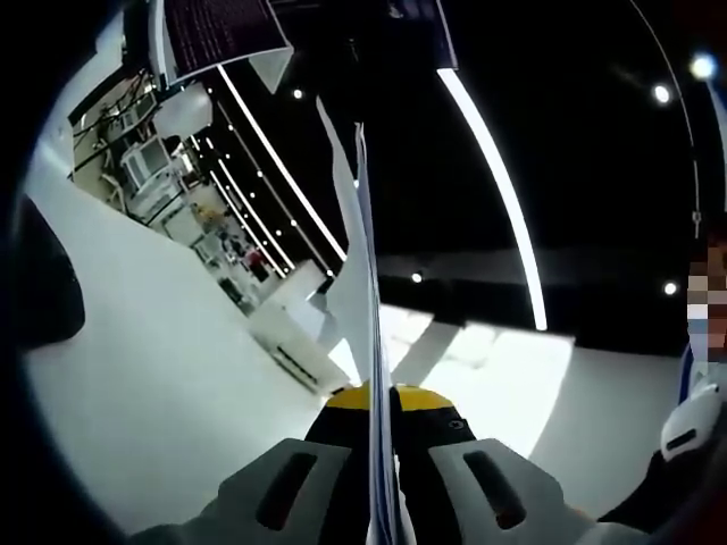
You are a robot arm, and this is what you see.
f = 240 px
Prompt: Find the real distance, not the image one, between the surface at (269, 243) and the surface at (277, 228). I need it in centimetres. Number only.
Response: 46.7

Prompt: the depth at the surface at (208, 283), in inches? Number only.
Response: 25.1

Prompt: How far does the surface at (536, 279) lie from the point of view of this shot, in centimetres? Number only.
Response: 198.6

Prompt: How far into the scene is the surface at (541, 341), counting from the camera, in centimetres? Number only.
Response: 256.3

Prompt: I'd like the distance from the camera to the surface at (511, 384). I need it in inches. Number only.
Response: 91.9

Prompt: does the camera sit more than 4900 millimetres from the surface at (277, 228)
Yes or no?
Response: yes

